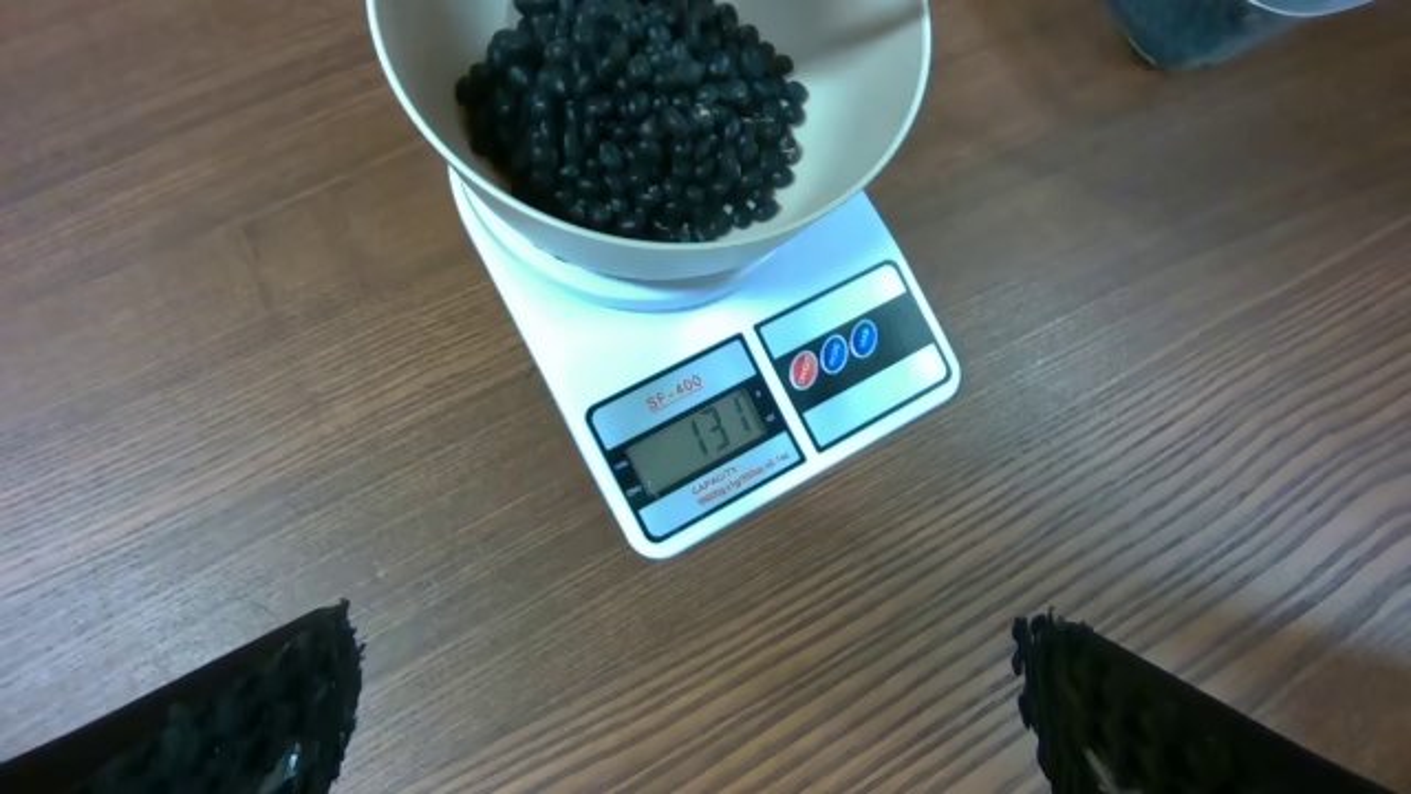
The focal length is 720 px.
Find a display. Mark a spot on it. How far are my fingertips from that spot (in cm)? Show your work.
Where the fingertips would meet: pixel (702, 652), depth ≈ 9.5 cm
Display: pixel (722, 426), depth ≈ 27.3 cm
Ahead = object depth - fingertip depth = 27.3 - 9.5 = 17.8 cm
Right of the fingertips ≈ 0.6 cm
Down from the fingertips ≈ -2.3 cm
Distance = sqrt(ahead^2 + right^2 + down^2) = sqrt(17.8^2 + 0.6^2 + (-2.3)^2) = 18.0 cm
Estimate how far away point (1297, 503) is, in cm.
32.4
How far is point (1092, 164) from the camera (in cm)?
34.9
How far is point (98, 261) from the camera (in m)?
0.269
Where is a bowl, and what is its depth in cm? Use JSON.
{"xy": [854, 43], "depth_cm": 25.8}
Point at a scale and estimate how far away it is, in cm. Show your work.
Pixel: (737, 376)
Edges: (544, 374), (870, 203)
Span in pixels = sqrt((870 - 544)^2 + (374 - 203)^2) = 368 px
Physical span ≈ 15.0 cm
Depth = focal length * physical span / span in pixels = 720 * 15.0 / 368 = 29.3 cm
